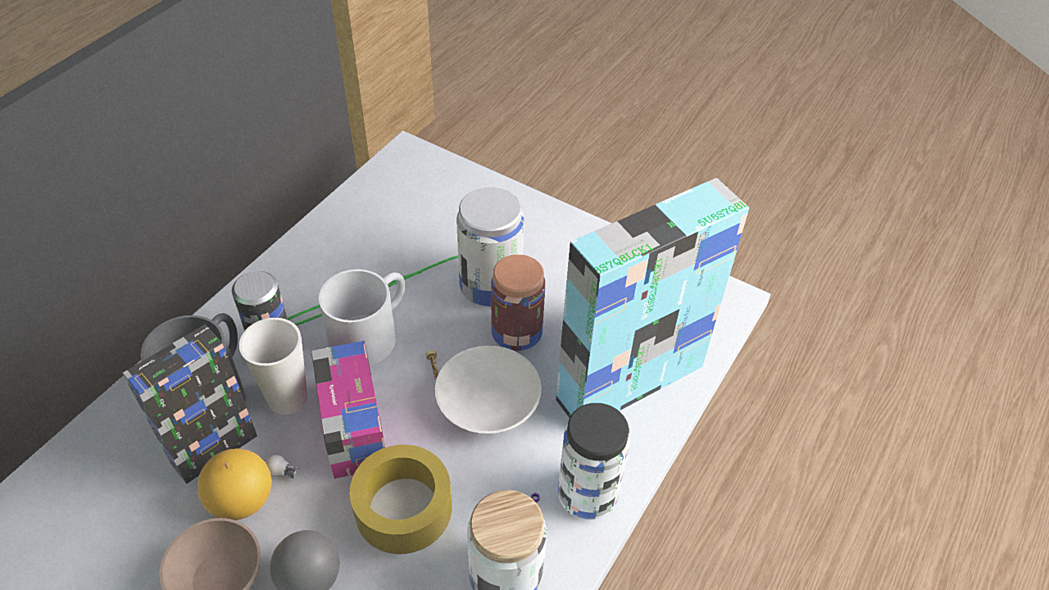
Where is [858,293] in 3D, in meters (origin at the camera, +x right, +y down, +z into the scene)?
(0.834, -0.003, 2.260)

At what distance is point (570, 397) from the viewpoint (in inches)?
42.46

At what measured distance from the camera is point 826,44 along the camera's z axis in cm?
296.7

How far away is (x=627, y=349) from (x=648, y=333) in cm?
3.0

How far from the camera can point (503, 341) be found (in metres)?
1.16

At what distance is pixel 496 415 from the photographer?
110.6 centimetres

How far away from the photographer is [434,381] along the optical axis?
1141 millimetres

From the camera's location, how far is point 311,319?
1.20 m

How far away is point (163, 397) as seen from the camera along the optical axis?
928 mm

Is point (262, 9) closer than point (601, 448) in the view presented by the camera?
No

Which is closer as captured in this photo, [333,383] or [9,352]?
[333,383]

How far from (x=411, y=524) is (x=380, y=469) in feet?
0.27

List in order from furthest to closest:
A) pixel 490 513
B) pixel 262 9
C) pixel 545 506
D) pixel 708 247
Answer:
pixel 262 9
pixel 545 506
pixel 708 247
pixel 490 513

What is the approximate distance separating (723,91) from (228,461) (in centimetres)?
219.1

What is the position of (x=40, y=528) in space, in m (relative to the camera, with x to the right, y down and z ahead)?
(-0.535, 0.258, 1.000)

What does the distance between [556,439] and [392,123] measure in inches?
62.28

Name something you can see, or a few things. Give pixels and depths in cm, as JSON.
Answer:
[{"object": "bulb", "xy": [281, 467], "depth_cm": 103.5}, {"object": "box", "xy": [347, 406], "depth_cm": 101.9}]

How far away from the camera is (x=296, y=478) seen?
104.0 cm
